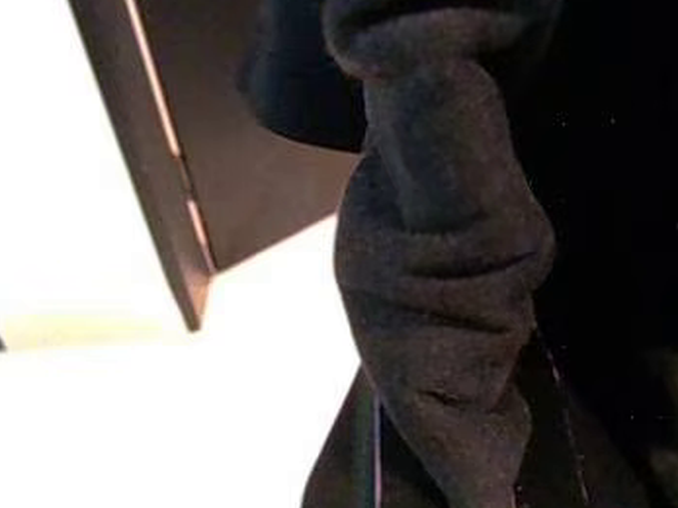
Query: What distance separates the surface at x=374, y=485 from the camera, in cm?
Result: It's roughly 7.1 cm from the lens.
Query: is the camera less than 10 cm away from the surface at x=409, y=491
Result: Yes.
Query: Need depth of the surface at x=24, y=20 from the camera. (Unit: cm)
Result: About 91.0 cm.
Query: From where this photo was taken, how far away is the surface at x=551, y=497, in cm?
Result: 6.9 cm or so.
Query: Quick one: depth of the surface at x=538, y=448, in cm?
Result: I'd estimate 7.2 cm.
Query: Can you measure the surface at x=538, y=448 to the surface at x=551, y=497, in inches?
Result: Looks like 0.2 in.
